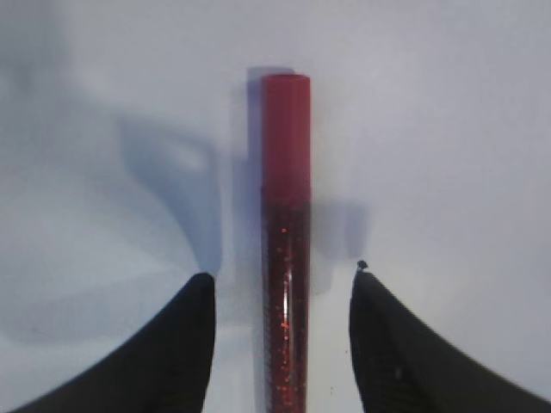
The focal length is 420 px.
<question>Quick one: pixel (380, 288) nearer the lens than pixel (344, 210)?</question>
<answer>Yes.</answer>
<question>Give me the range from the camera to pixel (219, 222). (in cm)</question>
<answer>12.2</answer>
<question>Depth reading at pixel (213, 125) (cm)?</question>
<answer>11.1</answer>
